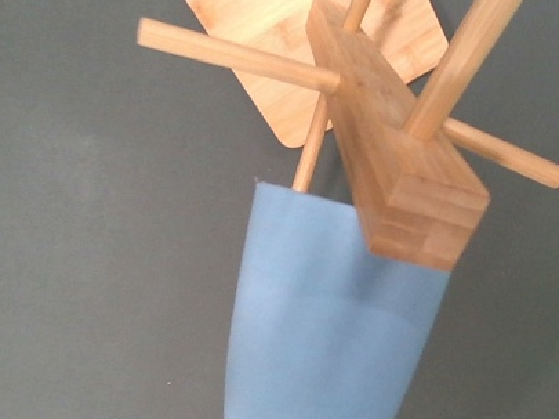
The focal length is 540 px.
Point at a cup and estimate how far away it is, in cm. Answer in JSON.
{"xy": [329, 332], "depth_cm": 18.0}
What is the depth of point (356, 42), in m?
0.29
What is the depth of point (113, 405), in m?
0.64
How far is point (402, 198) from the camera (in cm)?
14.4
